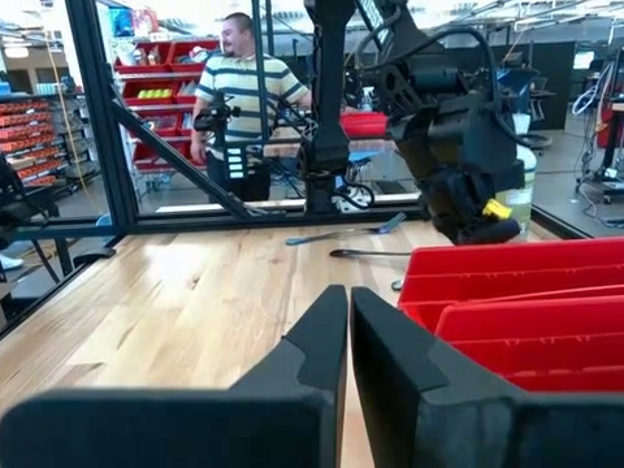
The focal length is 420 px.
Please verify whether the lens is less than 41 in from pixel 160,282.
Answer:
yes
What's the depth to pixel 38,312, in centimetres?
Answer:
approx. 51.1 cm
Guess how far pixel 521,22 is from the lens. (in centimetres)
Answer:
approx. 493.7 cm
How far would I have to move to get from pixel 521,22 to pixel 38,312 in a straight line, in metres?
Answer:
approx. 5.834 m
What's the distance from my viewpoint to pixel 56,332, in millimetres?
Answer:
approx. 466 mm
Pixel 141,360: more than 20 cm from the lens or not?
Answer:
yes
